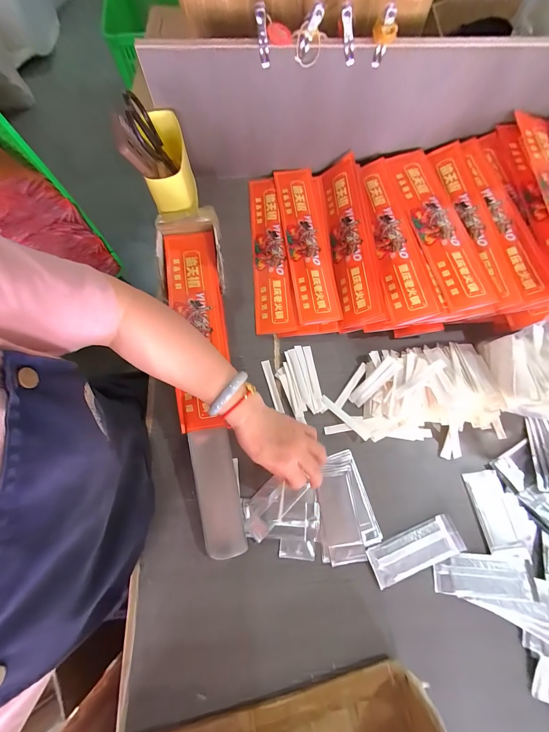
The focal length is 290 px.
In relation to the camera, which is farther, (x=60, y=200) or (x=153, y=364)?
(x=60, y=200)

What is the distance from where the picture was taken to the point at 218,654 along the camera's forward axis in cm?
36.4

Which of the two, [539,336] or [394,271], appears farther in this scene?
[394,271]

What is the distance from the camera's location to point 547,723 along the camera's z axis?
348 millimetres

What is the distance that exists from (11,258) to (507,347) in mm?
566

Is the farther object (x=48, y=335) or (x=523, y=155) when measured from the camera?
(x=523, y=155)

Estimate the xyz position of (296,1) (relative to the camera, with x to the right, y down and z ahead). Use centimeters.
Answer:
(3.3, -54.6, 43.7)

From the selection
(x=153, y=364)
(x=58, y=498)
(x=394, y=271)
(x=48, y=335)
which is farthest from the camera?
(x=394, y=271)

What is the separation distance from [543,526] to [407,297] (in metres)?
0.37

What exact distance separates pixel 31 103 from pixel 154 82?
1971mm

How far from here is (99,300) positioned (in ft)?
0.91

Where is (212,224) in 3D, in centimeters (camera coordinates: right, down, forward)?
(-10.3, -23.6, 48.6)

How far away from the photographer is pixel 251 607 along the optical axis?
38.0 cm

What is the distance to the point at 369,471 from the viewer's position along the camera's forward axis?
17.23 inches

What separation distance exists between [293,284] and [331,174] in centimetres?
25.2

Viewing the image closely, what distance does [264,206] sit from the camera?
1.866ft

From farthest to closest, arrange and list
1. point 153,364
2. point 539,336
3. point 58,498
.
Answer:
point 539,336, point 153,364, point 58,498

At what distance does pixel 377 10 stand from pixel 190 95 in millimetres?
328

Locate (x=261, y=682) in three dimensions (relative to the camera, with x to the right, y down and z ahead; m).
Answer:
(-0.016, 0.388, 0.358)

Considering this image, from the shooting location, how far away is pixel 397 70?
1.444 ft

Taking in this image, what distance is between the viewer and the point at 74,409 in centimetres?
25.3

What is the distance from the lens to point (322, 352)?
1.612 feet

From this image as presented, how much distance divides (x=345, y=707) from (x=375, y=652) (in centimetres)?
6.4
